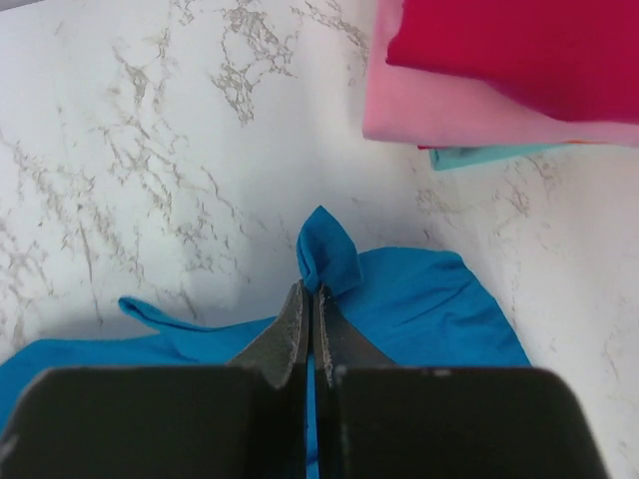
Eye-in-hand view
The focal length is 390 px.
[INFO] the surface at (246, 359) z distance from camera: 0.08 m
[INFO] sensor-to-surface at (593, 81) distance: 0.19 m
[INFO] front-most of the surface at (236, 252), the surface at (396, 254): the surface at (396, 254)
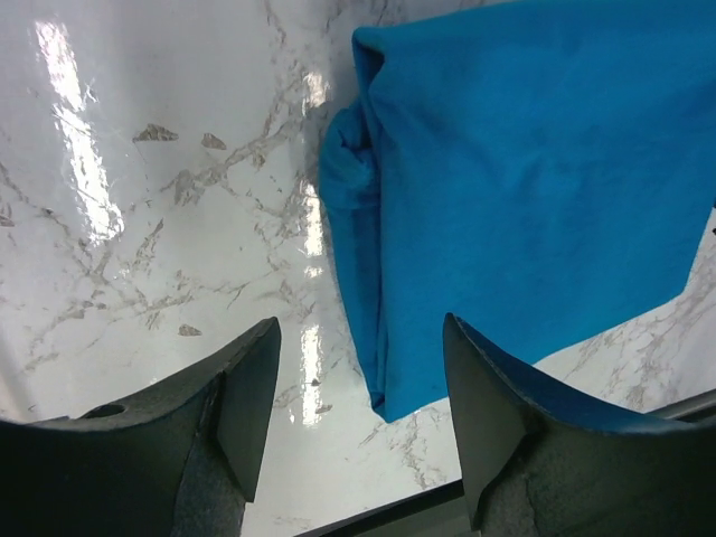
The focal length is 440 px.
[INFO] the surface at (222, 118) z distance from camera: 0.16 m
[INFO] sensor-to-surface at (697, 369) distance: 0.47 m
[INFO] front-most of the surface at (342, 324), the surface at (142, 412): the surface at (142, 412)
